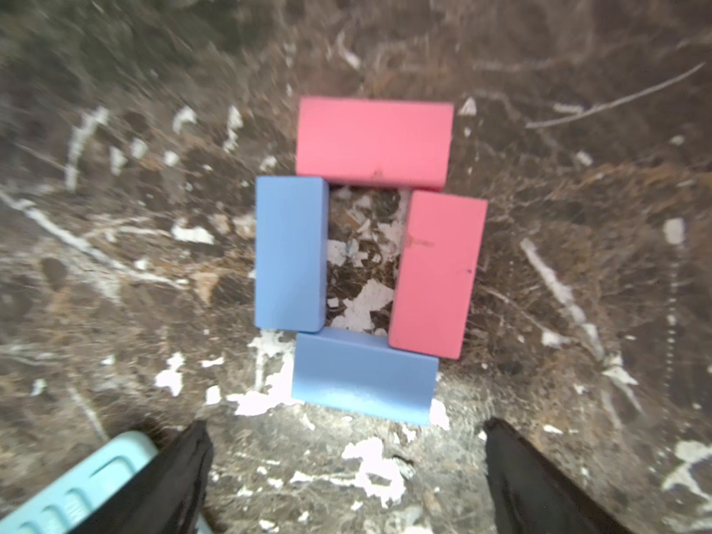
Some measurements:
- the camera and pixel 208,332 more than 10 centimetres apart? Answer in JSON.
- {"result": true}
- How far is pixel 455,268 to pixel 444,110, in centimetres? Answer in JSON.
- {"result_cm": 5.7}
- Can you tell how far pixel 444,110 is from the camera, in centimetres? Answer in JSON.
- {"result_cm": 11.5}
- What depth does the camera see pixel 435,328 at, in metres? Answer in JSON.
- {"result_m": 0.122}
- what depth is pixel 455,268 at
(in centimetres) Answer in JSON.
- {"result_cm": 12.0}
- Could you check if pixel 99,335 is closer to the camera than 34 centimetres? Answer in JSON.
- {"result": true}
